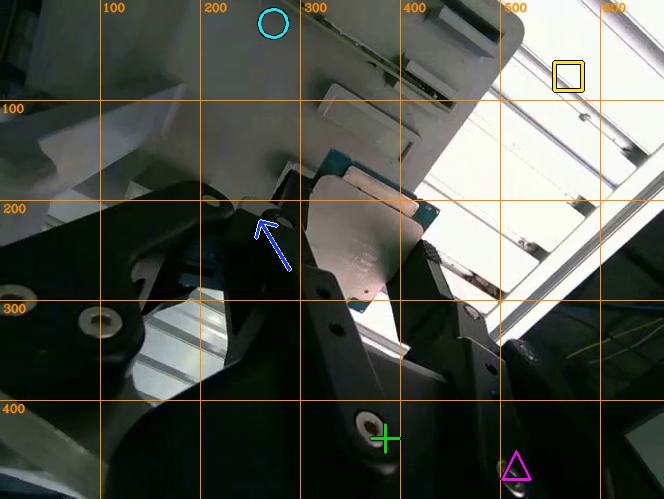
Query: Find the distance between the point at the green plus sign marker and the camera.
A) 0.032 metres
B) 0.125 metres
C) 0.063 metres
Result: C) 0.063 metres
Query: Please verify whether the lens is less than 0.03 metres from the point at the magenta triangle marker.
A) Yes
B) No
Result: B) No
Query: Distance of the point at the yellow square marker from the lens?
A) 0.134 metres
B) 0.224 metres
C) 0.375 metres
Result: B) 0.224 metres
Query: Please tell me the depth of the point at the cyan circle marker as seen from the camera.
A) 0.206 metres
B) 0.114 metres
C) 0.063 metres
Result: A) 0.206 metres
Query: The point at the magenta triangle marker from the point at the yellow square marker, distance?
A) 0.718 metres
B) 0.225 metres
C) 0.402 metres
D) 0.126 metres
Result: B) 0.225 metres
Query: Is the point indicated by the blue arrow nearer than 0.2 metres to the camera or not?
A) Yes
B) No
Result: A) Yes
